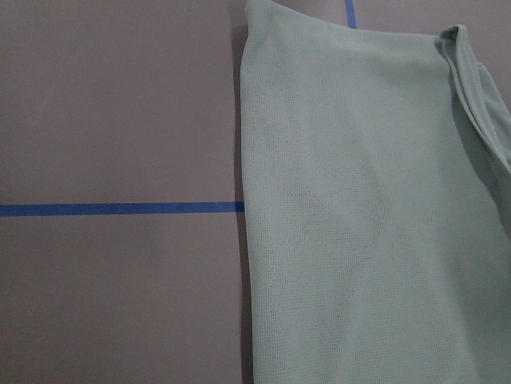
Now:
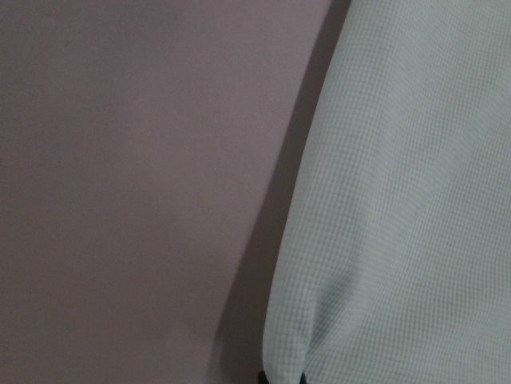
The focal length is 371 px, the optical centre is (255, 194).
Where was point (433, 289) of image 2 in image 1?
out of view
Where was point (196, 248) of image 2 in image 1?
out of view
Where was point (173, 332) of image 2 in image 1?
out of view
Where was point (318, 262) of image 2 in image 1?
out of view
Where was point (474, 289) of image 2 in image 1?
out of view
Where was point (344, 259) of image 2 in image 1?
out of view
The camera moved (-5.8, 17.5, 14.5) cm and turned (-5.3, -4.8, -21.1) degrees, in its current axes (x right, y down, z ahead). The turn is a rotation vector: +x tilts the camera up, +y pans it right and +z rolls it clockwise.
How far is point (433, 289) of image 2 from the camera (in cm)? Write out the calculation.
Match in image 1: out of view, so can't triangulate
Estimated depth ≈ 17.4 cm
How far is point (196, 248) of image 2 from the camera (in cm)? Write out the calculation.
Match in image 1: out of view, so can't triangulate
Estimated depth ≈ 16.4 cm
